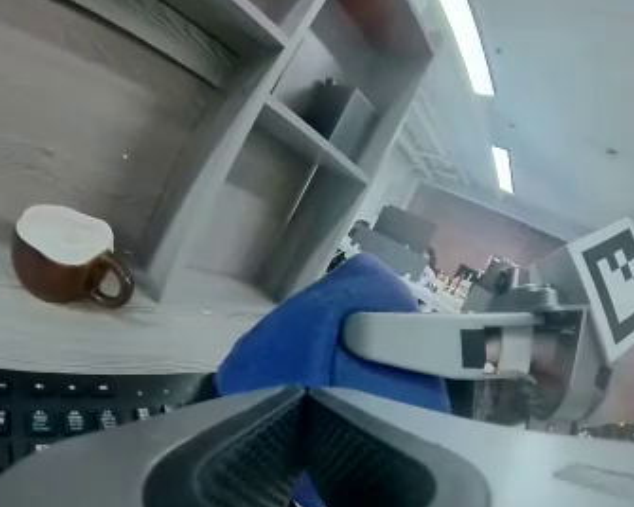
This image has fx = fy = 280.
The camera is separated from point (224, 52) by 0.3 meters.
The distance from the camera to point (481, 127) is 3.2 meters.
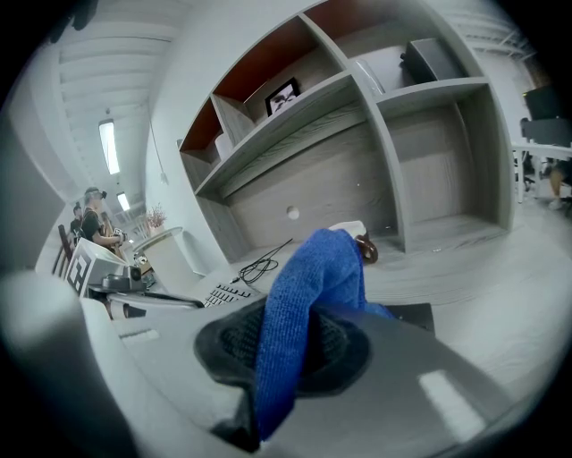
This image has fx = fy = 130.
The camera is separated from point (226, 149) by 0.4 meters.
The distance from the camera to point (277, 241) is 0.6 meters.
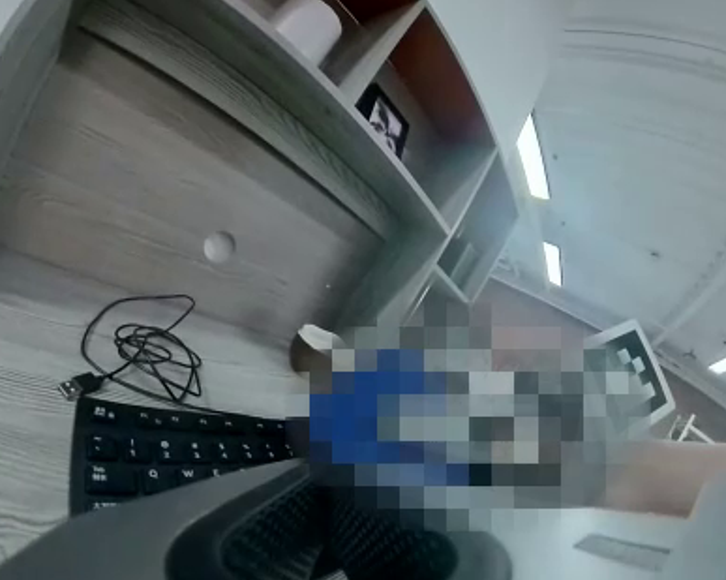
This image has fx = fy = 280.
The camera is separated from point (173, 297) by 0.4 meters.
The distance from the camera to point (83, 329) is 0.2 meters.
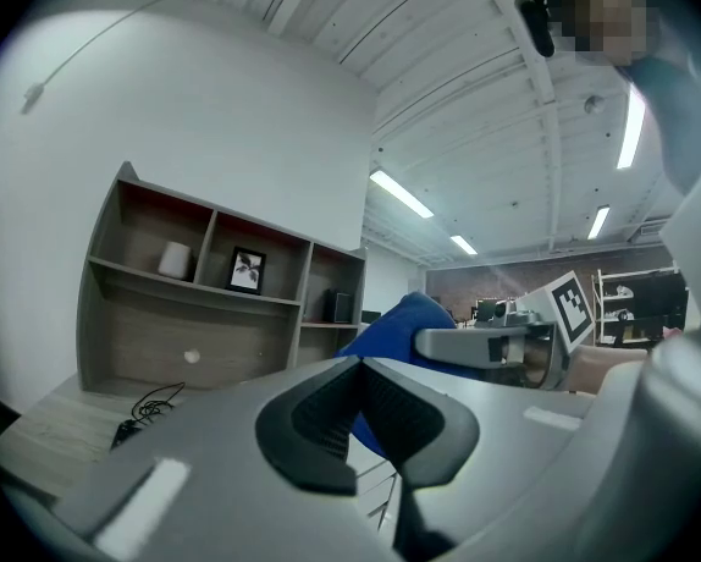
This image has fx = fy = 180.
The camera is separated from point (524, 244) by 3.4 meters.
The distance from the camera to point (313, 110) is 0.8 meters.
